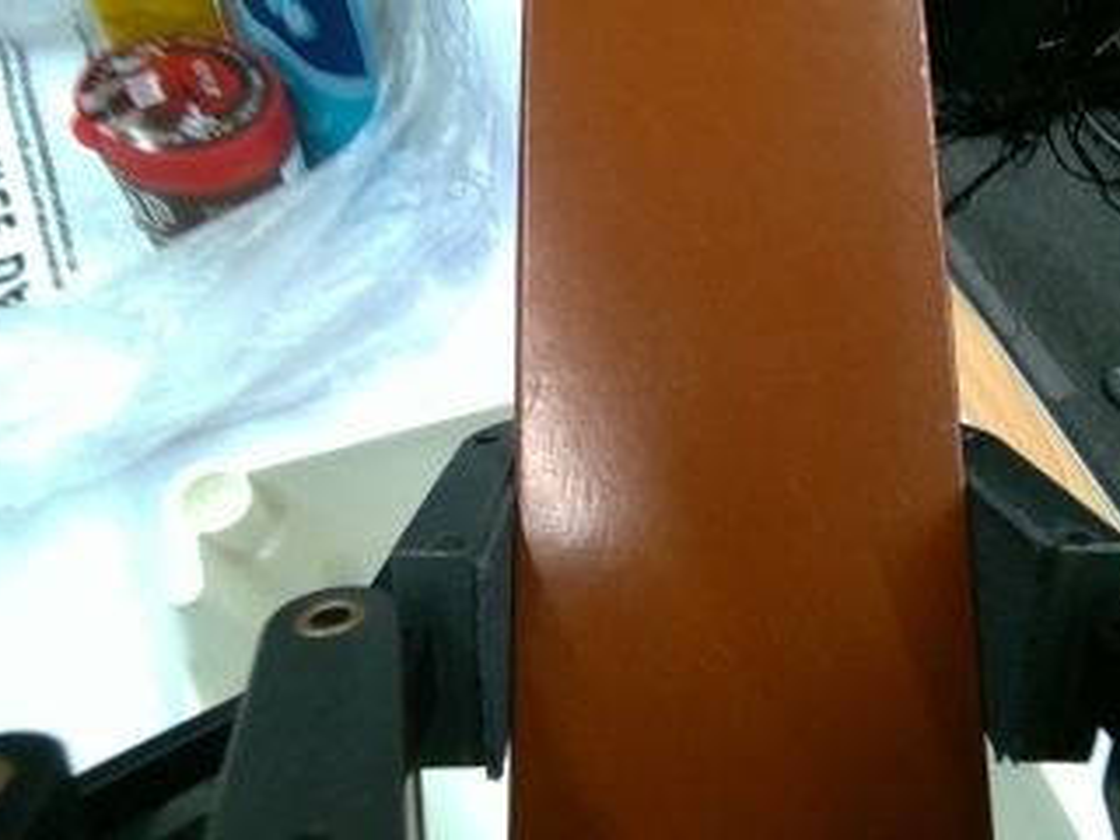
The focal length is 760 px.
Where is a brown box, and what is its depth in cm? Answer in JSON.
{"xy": [733, 421], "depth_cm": 8.3}
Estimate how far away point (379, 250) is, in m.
0.275
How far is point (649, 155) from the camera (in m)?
0.087
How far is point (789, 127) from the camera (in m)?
0.088
